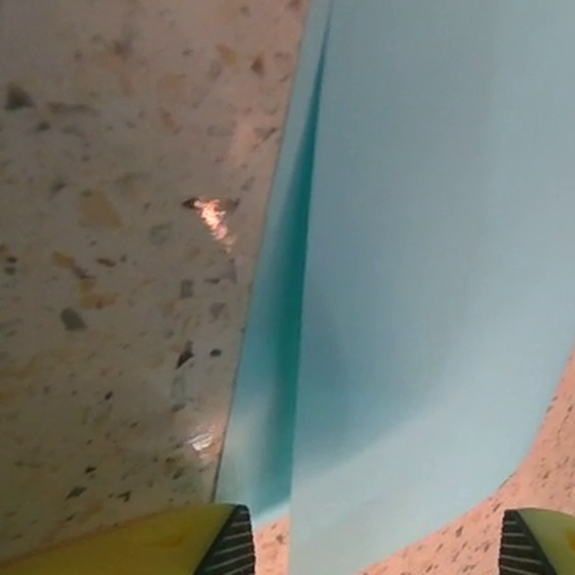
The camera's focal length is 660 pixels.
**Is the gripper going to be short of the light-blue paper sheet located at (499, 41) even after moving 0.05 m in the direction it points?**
No

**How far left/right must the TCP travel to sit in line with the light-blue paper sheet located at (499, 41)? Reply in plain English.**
The side-to-side move that centers the gripper on the light-blue paper sheet located at (499, 41) is 0.017 m to the right.

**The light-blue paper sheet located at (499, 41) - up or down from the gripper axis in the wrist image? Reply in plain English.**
For the jaws to point directly at the light-blue paper sheet located at (499, 41), the camera frame direction is up.

